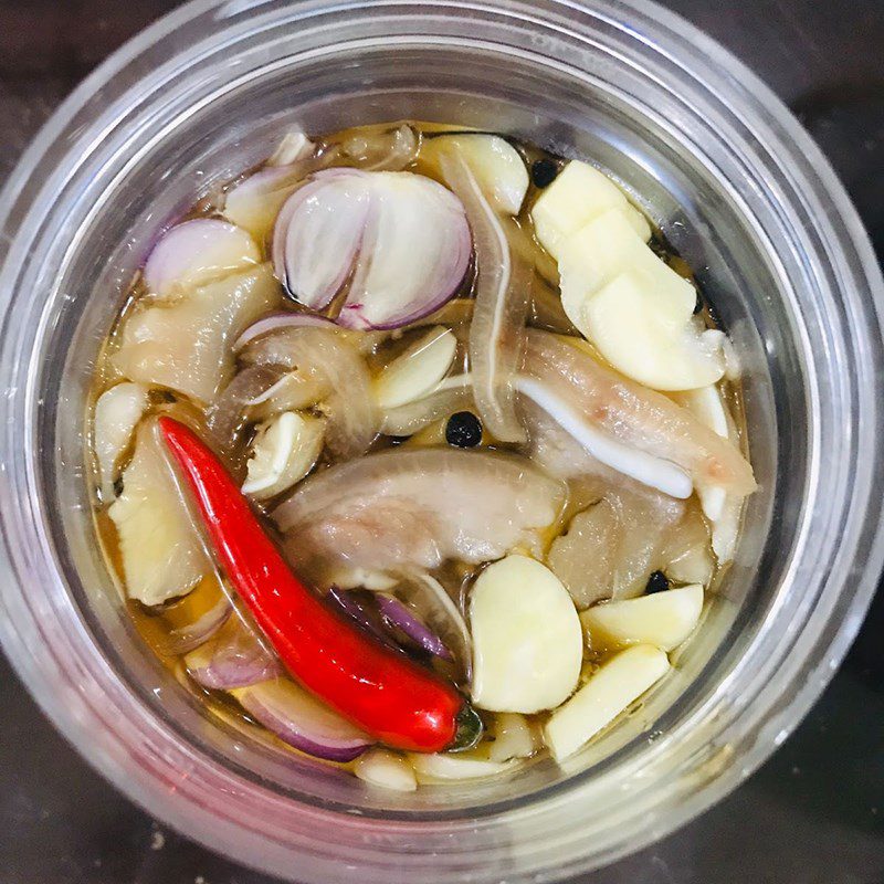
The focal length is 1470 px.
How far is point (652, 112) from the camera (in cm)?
19.0
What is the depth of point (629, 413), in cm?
18.4
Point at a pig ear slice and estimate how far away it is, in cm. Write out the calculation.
Location: (421, 508)
Endpoints: (275, 519), (562, 497)
Span in pixels = √((562 − 275)² + (519 − 497)²) = 288 px
Real span ≈ 3.6 cm
Depth = focal length × real span / span in pixels = 1470 × 3.6 / 288 = 18.4 cm
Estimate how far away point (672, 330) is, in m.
0.185
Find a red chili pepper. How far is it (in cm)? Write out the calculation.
Location: (315, 625)
Endpoints: (159, 420), (438, 748)
Span in pixels = √((438 − 159)² + (748 − 420)²) = 431 px
Real span ≈ 5.4 cm
Depth = focal length × real span / span in pixels = 1470 × 5.4 / 431 = 18.4 cm
